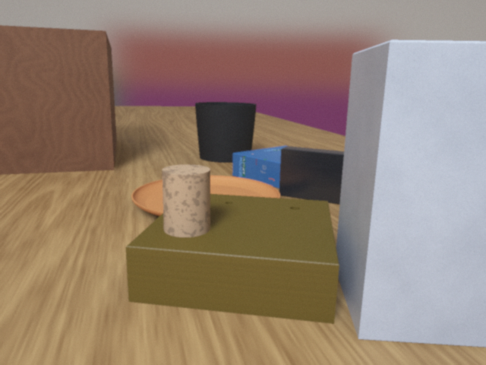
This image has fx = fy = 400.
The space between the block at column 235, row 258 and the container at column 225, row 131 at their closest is 273 mm.
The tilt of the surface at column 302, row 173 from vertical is 0 degrees.
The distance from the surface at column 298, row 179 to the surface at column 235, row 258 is 222 mm.
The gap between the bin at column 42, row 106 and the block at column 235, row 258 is 247 mm.
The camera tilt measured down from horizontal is 14 degrees.
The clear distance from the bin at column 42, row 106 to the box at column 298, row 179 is 234 mm.
